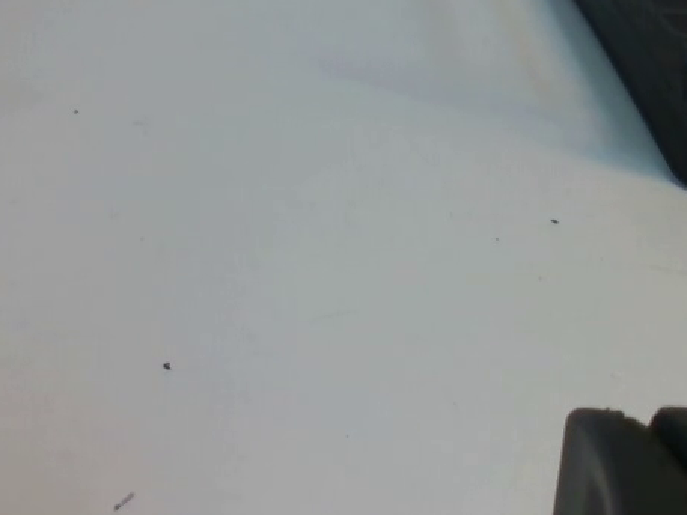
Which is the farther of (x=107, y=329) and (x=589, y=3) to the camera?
(x=589, y=3)

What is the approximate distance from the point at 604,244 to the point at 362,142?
0.397ft

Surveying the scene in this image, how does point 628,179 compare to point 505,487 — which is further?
point 628,179

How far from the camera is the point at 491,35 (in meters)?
0.511

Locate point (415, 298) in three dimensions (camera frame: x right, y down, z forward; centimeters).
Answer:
(2.7, 1.5, 34.1)

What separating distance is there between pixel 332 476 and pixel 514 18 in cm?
33.4

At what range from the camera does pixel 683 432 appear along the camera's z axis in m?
0.108

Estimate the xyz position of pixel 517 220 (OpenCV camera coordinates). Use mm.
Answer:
(71, -15, 378)

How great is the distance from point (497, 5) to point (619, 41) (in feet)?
0.281

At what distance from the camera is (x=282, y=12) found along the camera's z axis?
533 millimetres

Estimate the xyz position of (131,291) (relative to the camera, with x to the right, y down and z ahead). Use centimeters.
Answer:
(-8.0, 1.3, 34.2)

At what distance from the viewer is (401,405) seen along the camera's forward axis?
0.301 metres

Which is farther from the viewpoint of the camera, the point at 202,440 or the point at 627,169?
the point at 627,169

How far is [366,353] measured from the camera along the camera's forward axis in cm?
31.9

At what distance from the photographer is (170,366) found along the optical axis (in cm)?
31.3

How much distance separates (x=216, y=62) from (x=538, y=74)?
0.166m

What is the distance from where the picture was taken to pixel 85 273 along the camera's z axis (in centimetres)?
34.9

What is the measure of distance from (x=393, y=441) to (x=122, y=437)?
86 millimetres

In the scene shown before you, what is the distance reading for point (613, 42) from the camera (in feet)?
1.602

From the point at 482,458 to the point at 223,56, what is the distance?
287 millimetres

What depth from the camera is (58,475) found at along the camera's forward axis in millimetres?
275
